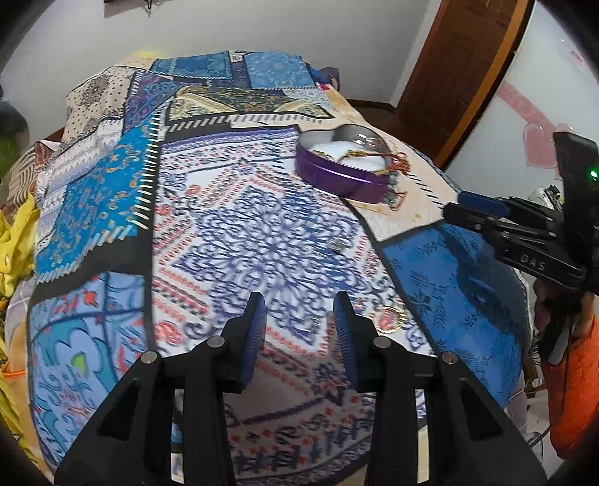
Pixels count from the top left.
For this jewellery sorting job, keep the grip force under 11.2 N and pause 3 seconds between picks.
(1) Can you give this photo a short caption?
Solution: Robot gripper over jewellery on a patterned bedspread
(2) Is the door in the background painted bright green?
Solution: No, the door in the background is brown.
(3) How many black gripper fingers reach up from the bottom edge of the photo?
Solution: Two
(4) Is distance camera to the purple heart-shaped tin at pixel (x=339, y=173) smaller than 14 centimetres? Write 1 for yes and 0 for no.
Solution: 0
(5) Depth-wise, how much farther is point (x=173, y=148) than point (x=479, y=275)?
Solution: 4.7 centimetres
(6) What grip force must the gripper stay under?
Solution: 11.2 N
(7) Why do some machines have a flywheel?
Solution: A flywheel stores spinning energy, which helps keep the machine's speed steady.
